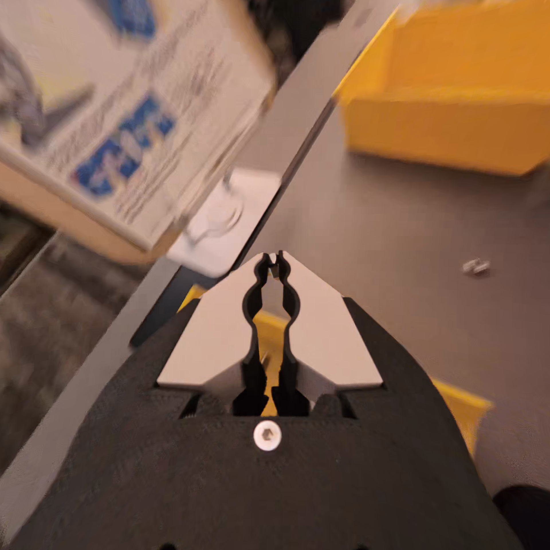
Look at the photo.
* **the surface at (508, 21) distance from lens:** 33.5 cm
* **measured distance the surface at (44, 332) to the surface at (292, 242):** 201.9 cm
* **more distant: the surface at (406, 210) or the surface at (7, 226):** the surface at (7, 226)
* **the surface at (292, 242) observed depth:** 38.3 cm
